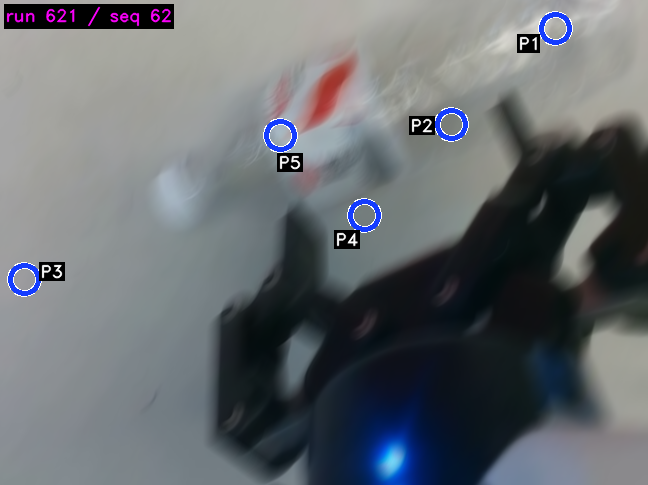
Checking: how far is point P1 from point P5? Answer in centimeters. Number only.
11.8
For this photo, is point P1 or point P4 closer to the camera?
point P1
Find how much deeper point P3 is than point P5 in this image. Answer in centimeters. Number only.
12.1
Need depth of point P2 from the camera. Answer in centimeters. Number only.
26.6
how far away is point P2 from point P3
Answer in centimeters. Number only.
28.4
